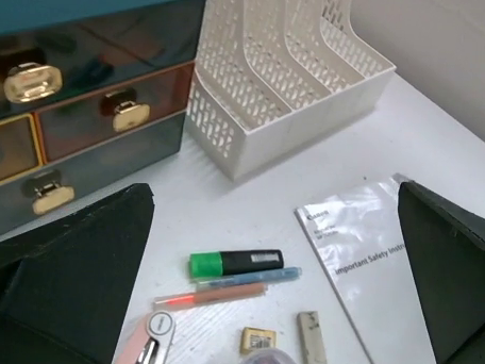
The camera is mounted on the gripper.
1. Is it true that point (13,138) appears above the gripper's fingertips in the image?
Yes.
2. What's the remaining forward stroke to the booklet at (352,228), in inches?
7.2in.
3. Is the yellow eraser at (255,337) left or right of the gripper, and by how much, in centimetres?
2.6cm left.
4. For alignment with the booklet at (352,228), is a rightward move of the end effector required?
Yes.
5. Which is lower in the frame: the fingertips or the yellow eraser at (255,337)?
The yellow eraser at (255,337).
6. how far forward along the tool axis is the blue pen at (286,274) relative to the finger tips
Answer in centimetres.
10.4cm.
